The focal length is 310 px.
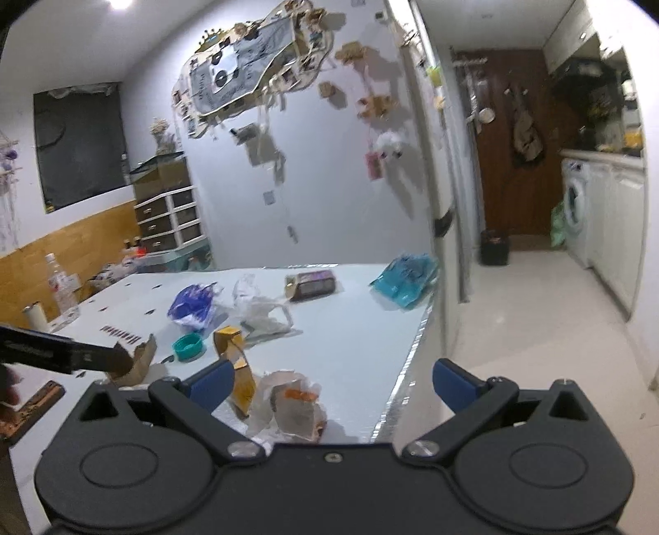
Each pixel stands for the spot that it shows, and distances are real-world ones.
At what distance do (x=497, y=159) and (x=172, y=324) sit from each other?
3.02 m

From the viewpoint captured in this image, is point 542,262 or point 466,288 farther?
point 542,262

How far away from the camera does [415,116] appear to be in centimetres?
91.3

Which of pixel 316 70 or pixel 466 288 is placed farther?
pixel 466 288

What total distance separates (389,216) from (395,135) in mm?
307

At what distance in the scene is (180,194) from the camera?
1369 millimetres

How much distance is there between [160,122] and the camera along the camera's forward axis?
4.084 ft

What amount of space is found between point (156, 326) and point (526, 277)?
231.3 centimetres

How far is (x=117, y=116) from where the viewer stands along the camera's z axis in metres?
1.45

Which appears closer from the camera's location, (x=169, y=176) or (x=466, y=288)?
(x=169, y=176)

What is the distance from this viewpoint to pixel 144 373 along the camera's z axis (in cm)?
37.1

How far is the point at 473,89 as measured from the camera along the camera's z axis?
227.8 centimetres

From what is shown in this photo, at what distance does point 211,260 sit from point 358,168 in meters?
0.98

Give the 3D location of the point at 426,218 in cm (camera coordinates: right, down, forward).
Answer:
(32.0, -24.0, 105.5)

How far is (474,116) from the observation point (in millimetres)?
2303

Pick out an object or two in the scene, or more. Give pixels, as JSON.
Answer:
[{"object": "gold carton", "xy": [238, 365]}, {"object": "bottle", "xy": [62, 288]}, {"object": "crumpled clear wrapper", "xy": [293, 405]}]

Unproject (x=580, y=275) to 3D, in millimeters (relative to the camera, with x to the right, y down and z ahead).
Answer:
(1886, -79, 1818)

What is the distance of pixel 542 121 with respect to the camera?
2.16 m
